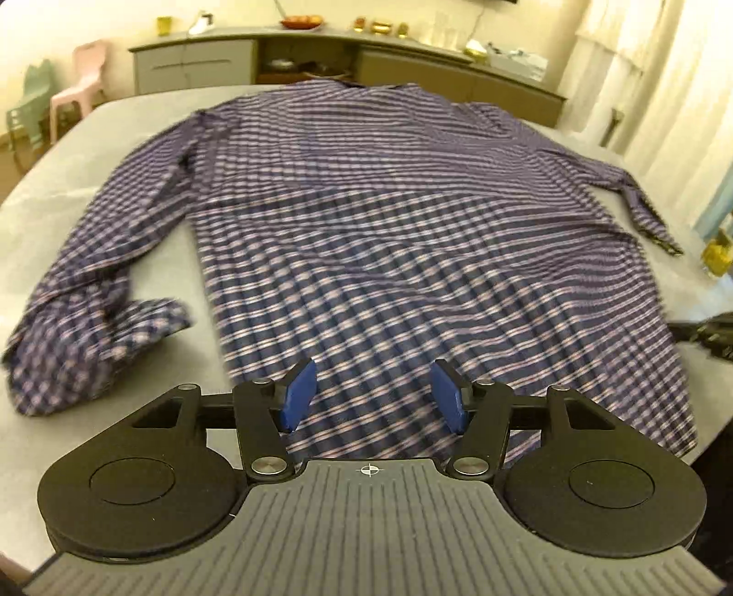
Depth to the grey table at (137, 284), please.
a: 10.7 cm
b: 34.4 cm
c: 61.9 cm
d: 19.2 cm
d
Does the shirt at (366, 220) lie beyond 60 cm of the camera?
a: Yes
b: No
b
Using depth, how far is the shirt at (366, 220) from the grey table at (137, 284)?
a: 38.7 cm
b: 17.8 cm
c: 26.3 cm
b
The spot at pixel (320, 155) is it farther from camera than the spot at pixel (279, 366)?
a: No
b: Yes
b
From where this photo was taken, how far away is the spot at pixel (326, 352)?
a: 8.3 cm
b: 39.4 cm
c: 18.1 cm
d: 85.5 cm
c
